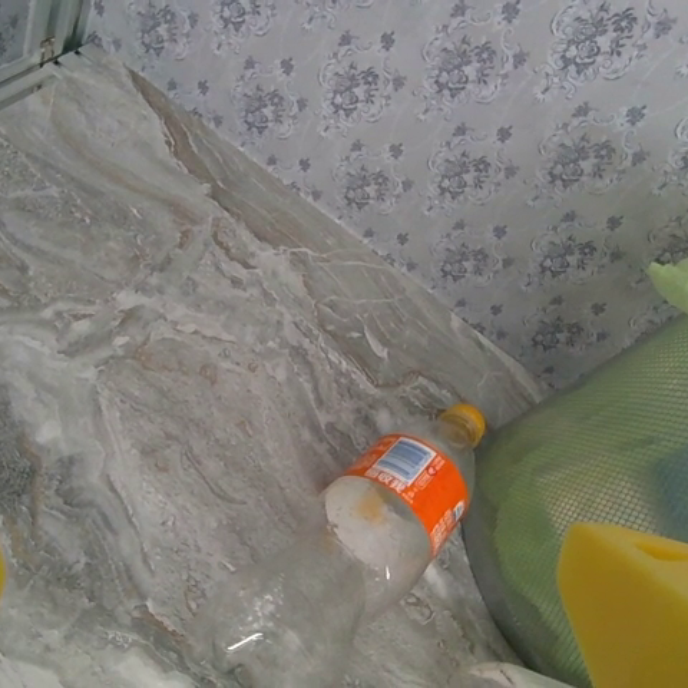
**Question:** The orange label at x=404, y=465 — left of the gripper or not?
**Answer:** no

**Question:** From the tips of the fingers, how far forward along the approach axis is the orange label at x=404, y=465 in cm? Roughly is fine. Digits only.
**Answer:** 19

